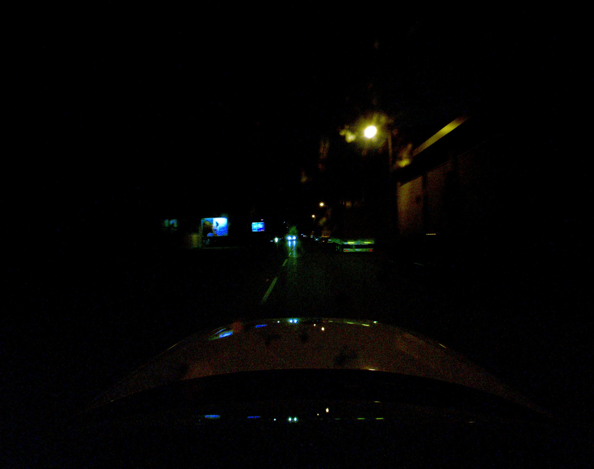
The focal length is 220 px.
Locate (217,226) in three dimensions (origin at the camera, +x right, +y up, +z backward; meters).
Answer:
(-11.84, 0.90, -31.57)

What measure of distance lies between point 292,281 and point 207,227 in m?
27.7

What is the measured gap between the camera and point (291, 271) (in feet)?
30.3

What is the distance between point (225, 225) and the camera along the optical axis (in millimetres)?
31580

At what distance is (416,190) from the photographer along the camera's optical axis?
60.8 feet

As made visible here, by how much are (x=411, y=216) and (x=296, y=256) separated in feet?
36.9

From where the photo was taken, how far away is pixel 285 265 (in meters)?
10.9

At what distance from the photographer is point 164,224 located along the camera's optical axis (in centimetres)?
2454

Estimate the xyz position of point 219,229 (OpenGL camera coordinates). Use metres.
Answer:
(-11.56, 0.58, -31.54)

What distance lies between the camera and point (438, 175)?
608 inches

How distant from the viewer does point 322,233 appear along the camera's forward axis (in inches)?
1284

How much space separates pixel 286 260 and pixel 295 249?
1150 cm

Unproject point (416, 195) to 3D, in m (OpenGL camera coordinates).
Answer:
(9.60, 3.13, -18.55)

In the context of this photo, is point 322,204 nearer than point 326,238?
No

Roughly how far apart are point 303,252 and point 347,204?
27.6m

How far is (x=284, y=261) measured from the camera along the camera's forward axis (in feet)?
41.2

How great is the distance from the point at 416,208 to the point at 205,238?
29525 mm

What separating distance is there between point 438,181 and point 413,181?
11.5ft

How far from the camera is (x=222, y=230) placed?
3155cm
